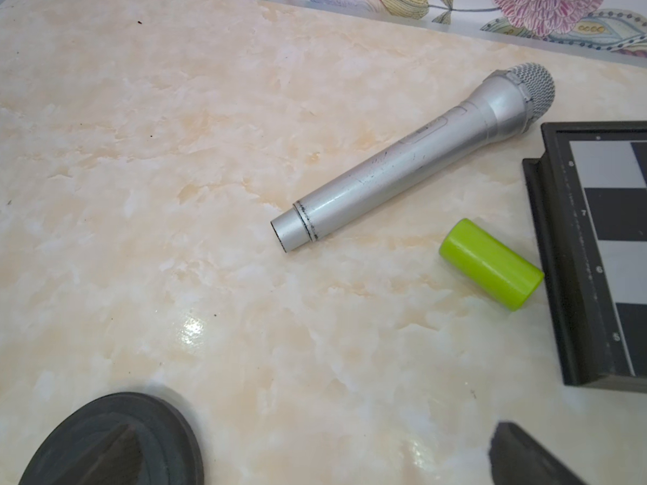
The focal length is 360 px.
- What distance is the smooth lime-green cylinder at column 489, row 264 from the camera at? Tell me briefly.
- Roughly 0.238 m from the viewpoint.
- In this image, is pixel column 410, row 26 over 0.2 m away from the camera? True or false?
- true
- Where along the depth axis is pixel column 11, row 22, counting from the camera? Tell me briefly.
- Maybe 0.477 m.
